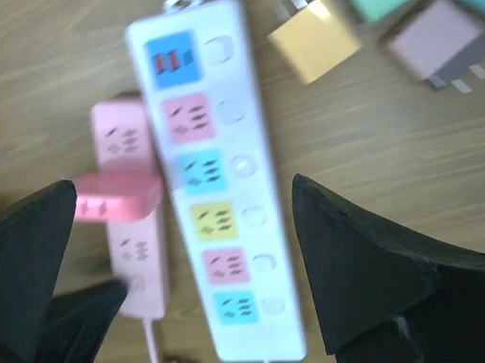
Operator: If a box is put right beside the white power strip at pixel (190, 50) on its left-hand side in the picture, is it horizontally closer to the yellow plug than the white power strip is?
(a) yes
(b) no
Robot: (b) no
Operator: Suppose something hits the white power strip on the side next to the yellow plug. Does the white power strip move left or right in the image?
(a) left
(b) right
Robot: (a) left
